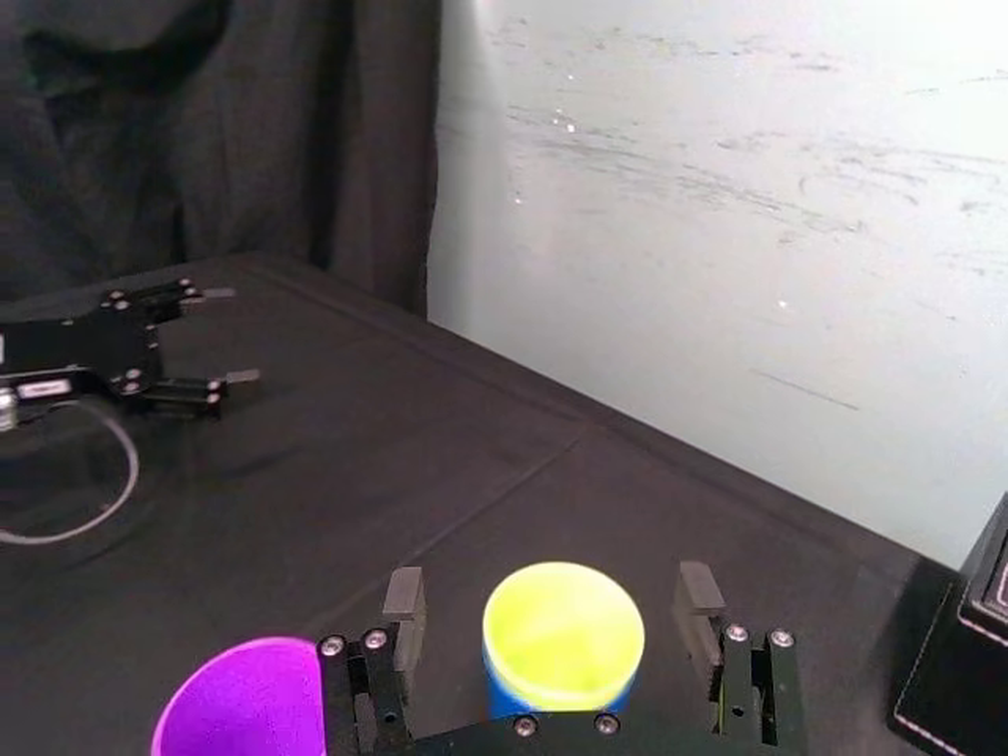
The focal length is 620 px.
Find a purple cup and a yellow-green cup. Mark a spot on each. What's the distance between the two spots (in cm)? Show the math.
Purple cup: at (237, 703), depth ≈ 24.8 cm
Yellow-green cup: at (564, 629), depth ≈ 26.4 cm
Gap across the image ≈ 13.5 cm
Depth gap = 26.4 - 24.8 = 1.6 cm
Straight-line distance = √(gap across the image² + depth gap²) = √(13.5² + 1.6²) = 13.6 cm
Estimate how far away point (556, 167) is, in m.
0.828
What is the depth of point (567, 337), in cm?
91.7
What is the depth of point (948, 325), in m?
0.580
